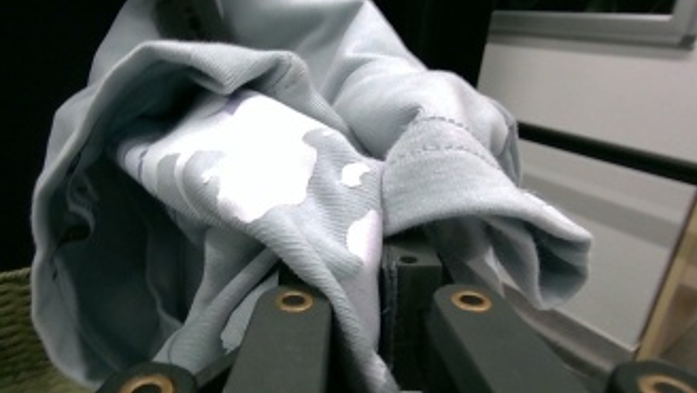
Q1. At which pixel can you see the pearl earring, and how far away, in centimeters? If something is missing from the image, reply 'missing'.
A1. missing

Q2. Point to the grey garment. If something is missing from the image, reply 'missing'.
A2. [290, 181]

